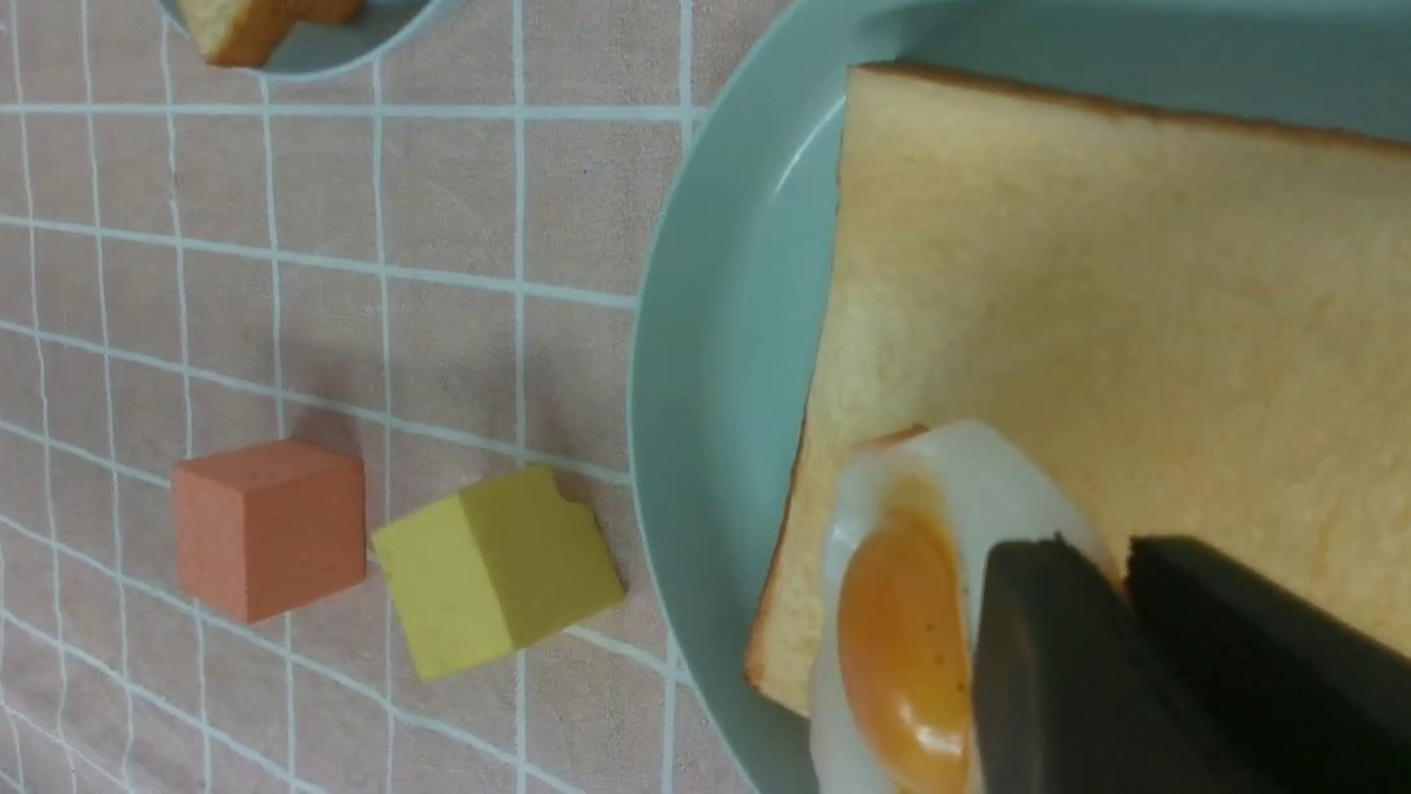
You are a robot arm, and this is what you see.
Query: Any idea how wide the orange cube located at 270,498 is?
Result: ~4.8 cm.
